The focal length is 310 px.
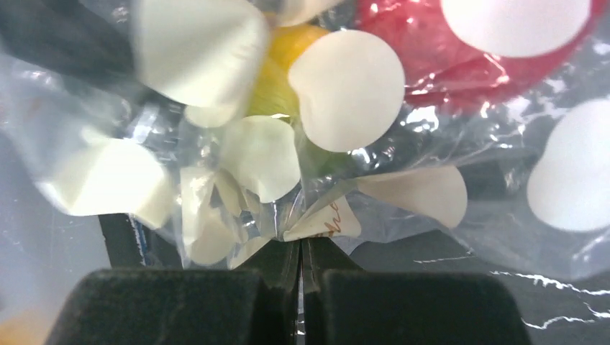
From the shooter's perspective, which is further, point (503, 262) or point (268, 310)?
point (503, 262)

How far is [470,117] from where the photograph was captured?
0.458ft

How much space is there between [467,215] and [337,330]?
156mm

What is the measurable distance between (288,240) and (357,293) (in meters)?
0.072

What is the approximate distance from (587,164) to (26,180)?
49.4 cm

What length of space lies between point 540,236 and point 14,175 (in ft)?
1.660

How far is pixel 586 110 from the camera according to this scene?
0.429ft

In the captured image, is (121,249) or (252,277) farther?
(121,249)

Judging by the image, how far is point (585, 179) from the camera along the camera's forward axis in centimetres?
13.7

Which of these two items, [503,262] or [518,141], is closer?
[518,141]

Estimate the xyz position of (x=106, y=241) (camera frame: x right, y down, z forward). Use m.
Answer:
(-0.202, 0.066, 0.313)

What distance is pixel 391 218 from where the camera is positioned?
171 millimetres

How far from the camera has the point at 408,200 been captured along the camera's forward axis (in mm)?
144

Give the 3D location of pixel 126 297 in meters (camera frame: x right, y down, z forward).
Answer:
(-0.019, 0.013, 0.032)

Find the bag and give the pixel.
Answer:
(345, 79)

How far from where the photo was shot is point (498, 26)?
0.122 m

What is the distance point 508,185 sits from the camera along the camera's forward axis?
152 millimetres

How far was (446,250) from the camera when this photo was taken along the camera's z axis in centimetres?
17.5
